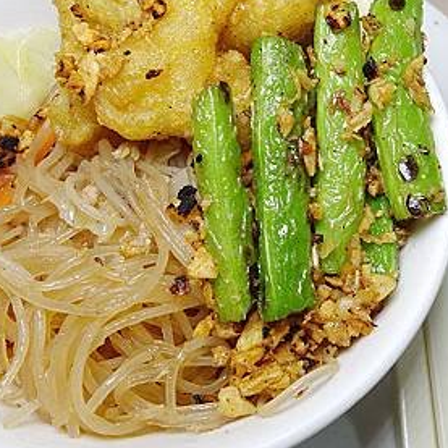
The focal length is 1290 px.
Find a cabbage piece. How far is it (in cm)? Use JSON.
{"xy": [5, 71], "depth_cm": 28.8}
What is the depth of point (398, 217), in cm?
26.3
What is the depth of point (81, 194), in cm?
27.3
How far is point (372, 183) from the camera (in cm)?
26.7
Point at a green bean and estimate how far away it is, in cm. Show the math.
Position in the image: (282, 175)
Opposite edges: (275, 36), (285, 314)
Span in pixels = sqrt((285 - 275)^2 + (314 - 36)^2) = 278 px
Physical span ≈ 5.5 cm
Depth = focal length * physical span / span in pixels = 1290 * 5.5 / 278 = 25.5 cm
